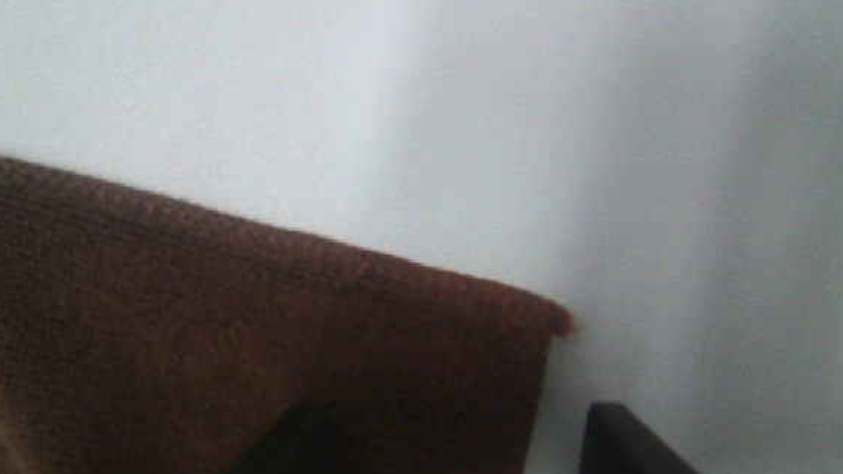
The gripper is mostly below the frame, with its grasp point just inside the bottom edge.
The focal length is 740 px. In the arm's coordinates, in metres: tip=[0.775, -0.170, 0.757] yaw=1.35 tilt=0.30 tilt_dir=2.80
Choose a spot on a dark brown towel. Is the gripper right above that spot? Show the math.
Dark brown towel: pixel (156, 326)
Spot straight below the gripper: (456, 460)
Gap right in the image ≈ -0.046 m
Gap up in the image ≈ 0.021 m
Image right, in the arm's axes = (cos(yaw), sin(yaw)) = (cos(1.35), sin(1.35)) = (0.219, 0.976)
Image up, in the arm's axes = (-sin(yaw), cos(yaw)) = (-0.976, 0.219)
Move = gap right × image right + gap up × image up = -0.046 × (0.219, 0.976) + 0.021 × (-0.976, 0.219) = (-0.031, -0.040) m
Goal = tip + move = (0.775, -0.170) + (-0.031, -0.040) = (0.744, -0.210) m
Length of the move = √((-0.031)² + (-0.040)²) = 0.051 m
Lined up (within 0.02 m)? 0.051 ≥ 0.02, so no
